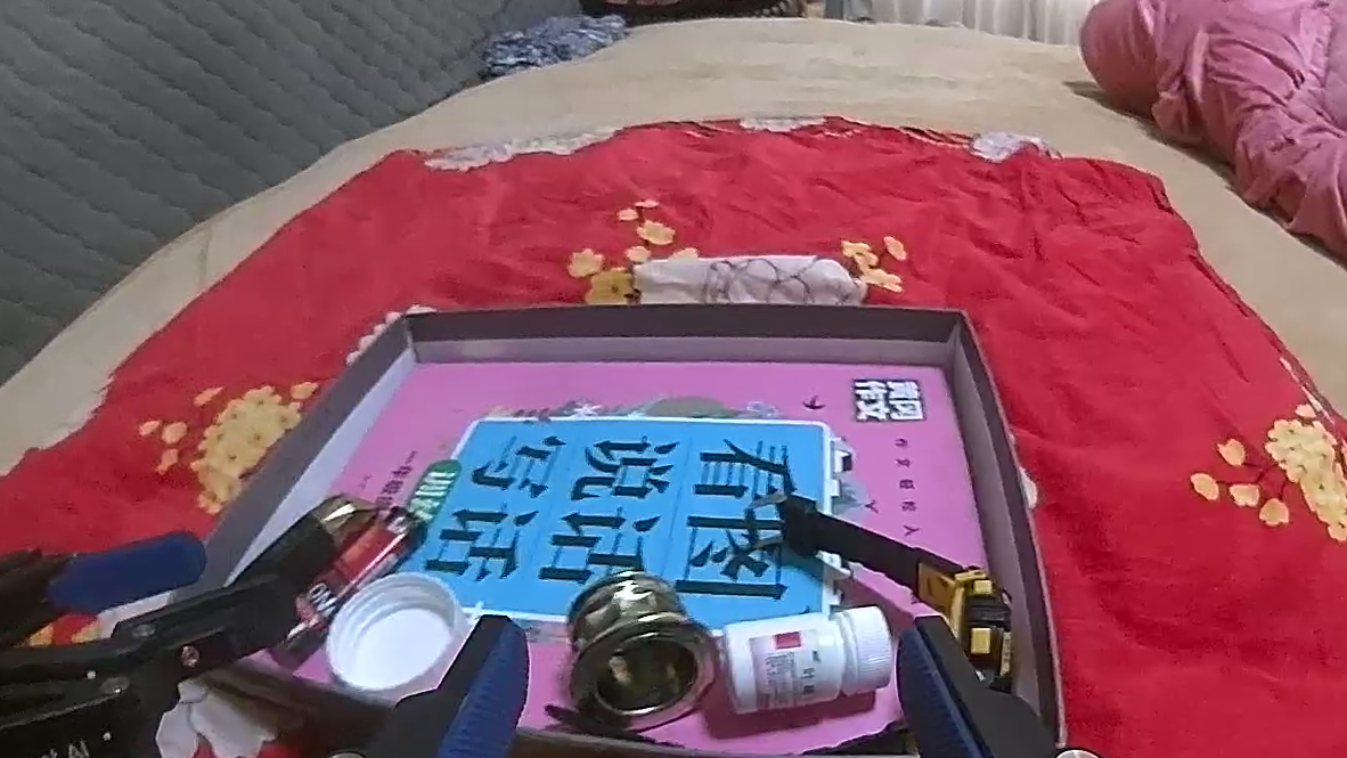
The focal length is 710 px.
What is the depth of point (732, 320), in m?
0.343
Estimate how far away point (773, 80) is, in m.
0.927
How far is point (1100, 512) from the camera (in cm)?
25.0
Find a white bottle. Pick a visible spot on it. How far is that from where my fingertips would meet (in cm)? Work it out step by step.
Where the fingertips would meet: at (723, 638), depth ≈ 12.9 cm
White bottle: at (802, 658), depth ≈ 18.7 cm
Forward = object depth − fingertip depth = 18.7 − 12.9 = 5.8 cm
Right of the fingertips ≈ 2.2 cm
Down from the fingertips ≈ 2.2 cm
Distance = √(forward² + right² + down²) = √(5.8² + 2.2² + 2.2²) = 6.6 cm
